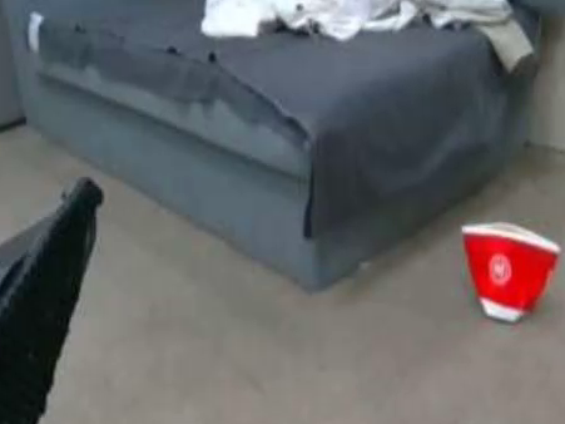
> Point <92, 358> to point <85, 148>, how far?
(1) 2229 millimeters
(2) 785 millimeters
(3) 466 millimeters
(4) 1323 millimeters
2
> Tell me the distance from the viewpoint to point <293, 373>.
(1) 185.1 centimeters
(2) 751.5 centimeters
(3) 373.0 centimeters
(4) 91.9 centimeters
4
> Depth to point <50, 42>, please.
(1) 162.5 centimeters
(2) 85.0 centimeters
1
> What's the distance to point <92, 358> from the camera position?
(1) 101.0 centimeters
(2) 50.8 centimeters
1
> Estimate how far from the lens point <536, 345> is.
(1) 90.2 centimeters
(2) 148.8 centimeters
1
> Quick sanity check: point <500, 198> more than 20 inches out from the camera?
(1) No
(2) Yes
2
